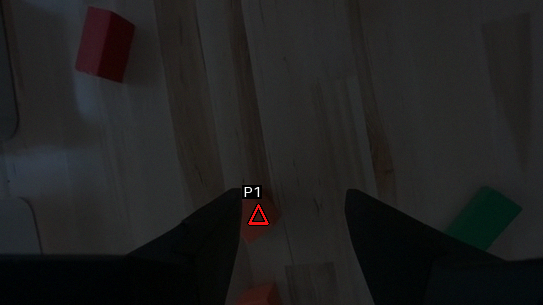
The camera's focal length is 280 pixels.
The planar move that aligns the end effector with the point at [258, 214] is 2.2 centimetres to the left and 6.2 centimetres down.
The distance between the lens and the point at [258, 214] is 21.5 centimetres.
